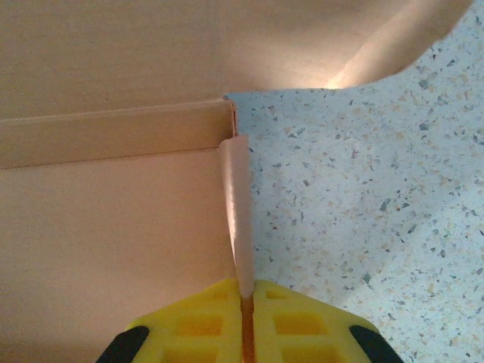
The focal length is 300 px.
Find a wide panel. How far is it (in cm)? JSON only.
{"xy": [106, 242], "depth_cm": 11.4}
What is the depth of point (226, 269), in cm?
11.7
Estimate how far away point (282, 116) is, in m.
0.12
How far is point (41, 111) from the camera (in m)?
0.10
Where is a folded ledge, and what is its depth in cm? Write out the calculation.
Location: (113, 136)
Edge pixels: (113, 110), (118, 156)
Size in the image = √((118 − 113)² + (156 − 110)²) = 46 px
True size ≈ 1.7 cm
Depth = focal length × true size / size in the image = 300 × 1.7 / 46 = 11.1 cm
